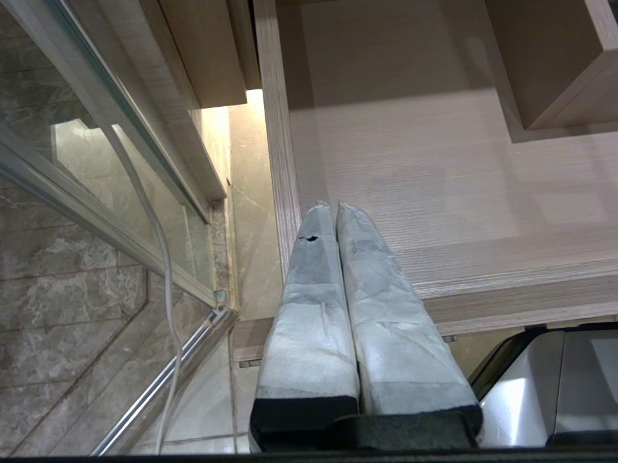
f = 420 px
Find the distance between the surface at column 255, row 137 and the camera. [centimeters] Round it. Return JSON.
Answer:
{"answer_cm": 73}
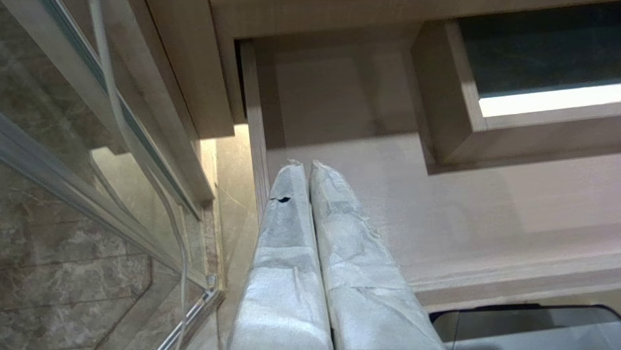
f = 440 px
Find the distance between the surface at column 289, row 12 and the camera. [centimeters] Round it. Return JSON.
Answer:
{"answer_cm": 47}
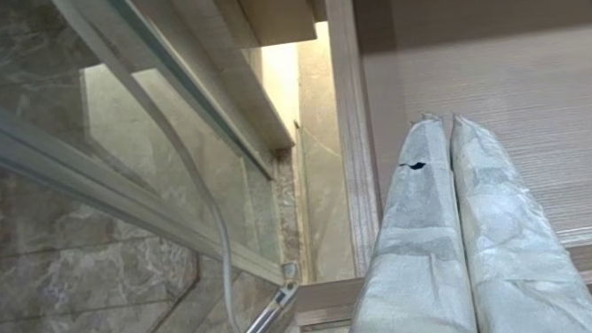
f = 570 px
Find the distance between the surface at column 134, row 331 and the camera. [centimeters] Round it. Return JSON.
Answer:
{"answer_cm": 70}
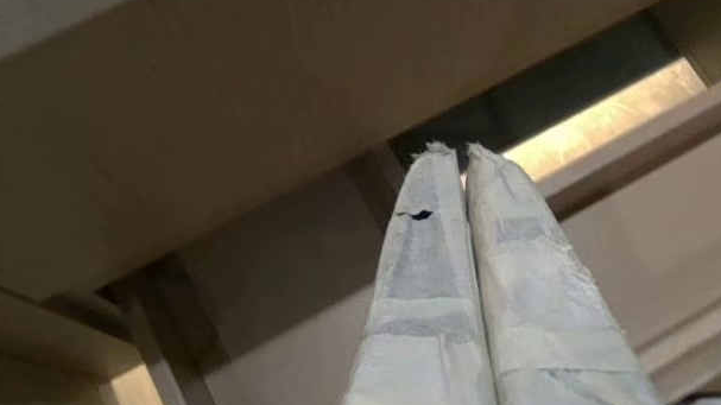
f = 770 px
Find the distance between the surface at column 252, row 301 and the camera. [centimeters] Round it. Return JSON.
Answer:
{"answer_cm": 79}
